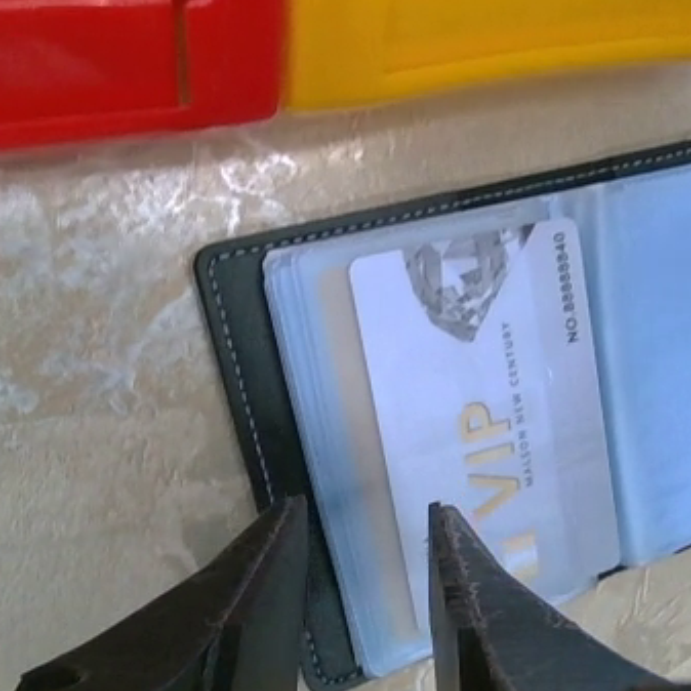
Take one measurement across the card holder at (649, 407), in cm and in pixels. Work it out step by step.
True size: about 10.0 cm
Edge pixels: (598, 163), (680, 550)
Size in the image = sqrt((680 - 598)^2 + (550 - 163)^2) = 396 px
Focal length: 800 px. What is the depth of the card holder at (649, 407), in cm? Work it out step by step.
Depth = focal length * true size / size in the image = 800 * 10.0 / 396 = 20.2 cm
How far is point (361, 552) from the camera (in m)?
0.17
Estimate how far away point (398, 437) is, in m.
0.17
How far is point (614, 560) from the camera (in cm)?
19.6
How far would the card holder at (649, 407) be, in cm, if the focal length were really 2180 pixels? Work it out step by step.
Depth = focal length * true size / size in the image = 2180 * 10.0 / 396 = 55.1 cm
